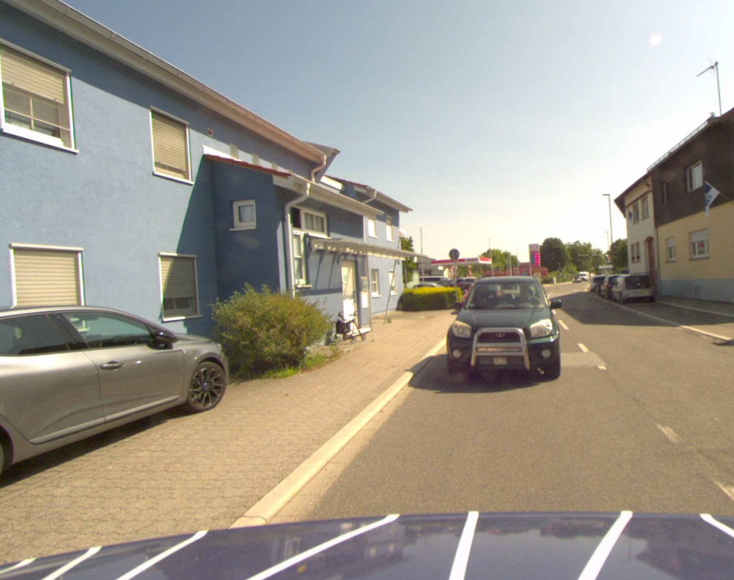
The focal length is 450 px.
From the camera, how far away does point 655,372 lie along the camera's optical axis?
23.0 feet

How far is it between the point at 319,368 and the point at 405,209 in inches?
642

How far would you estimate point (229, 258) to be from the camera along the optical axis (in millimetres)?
10806

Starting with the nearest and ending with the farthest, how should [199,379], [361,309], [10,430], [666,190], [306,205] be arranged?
1. [10,430]
2. [199,379]
3. [306,205]
4. [361,309]
5. [666,190]

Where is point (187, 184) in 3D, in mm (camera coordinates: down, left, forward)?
(-2173, 3477, 10412)

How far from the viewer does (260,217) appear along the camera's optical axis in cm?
1047

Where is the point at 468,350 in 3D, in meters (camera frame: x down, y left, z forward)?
(0.91, -1.55, 6.66)

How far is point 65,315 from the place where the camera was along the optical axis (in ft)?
26.5

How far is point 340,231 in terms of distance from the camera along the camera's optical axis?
43.8 feet

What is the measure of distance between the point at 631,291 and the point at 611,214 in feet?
60.6

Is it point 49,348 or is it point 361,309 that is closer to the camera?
point 49,348

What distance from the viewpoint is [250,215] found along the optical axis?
1078 centimetres

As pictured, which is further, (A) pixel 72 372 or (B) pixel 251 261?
(B) pixel 251 261

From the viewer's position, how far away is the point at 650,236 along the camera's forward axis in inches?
1004

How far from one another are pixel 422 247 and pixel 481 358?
35744 mm

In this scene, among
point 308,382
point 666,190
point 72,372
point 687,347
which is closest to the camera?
point 72,372

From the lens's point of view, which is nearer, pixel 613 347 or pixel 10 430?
pixel 10 430

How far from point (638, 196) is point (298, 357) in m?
28.6

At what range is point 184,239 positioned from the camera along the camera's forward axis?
10.3 m

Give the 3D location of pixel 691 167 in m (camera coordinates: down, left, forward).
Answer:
(-5.98, -15.70, 18.98)

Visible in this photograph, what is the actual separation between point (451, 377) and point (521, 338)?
128 centimetres

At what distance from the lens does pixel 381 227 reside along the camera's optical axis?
22.5 metres

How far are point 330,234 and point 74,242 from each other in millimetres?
5794
